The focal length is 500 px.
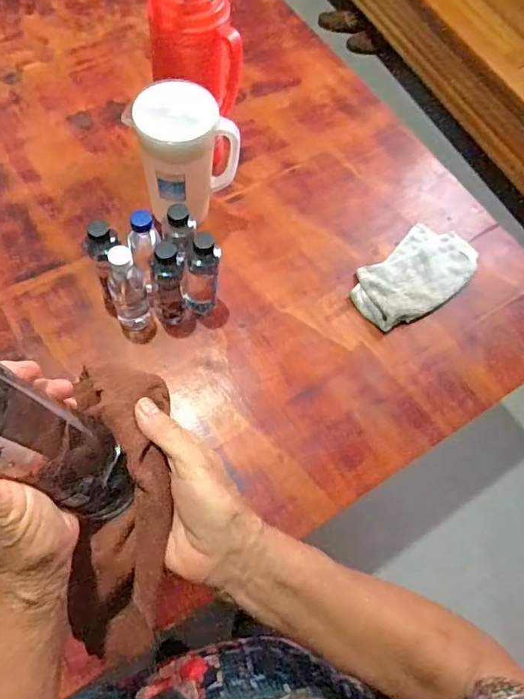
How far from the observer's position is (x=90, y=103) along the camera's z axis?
40.17 inches

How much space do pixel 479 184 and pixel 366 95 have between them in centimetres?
80.0

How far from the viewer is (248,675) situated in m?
0.414

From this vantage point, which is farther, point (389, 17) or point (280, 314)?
point (389, 17)

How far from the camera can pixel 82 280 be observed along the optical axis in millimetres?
856

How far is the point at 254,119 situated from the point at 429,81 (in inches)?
41.61

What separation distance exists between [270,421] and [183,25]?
0.615m

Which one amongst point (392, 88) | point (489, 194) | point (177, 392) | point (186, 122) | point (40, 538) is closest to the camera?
point (40, 538)

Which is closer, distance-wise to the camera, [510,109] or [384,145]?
[384,145]

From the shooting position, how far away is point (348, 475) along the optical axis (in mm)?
781

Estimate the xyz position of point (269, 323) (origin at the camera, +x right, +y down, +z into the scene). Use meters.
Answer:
(0.012, -0.046, 0.864)

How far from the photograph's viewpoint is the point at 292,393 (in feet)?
2.665

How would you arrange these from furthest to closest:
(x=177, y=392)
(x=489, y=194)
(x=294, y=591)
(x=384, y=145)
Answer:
(x=489, y=194) → (x=384, y=145) → (x=177, y=392) → (x=294, y=591)

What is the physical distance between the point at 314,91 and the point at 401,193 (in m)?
0.317

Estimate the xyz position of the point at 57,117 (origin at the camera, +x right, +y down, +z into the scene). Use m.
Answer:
(-0.420, -0.475, 1.002)

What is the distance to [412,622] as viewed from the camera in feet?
1.080

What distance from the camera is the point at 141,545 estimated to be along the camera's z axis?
300 millimetres

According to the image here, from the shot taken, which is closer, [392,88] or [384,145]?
[384,145]

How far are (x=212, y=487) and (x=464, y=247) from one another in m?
0.806

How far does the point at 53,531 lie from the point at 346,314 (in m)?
0.701

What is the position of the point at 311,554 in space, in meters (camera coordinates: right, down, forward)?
(0.031, 0.129, 0.322)

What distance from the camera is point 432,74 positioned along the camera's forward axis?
1.735 meters

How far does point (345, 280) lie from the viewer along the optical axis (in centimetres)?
91.6
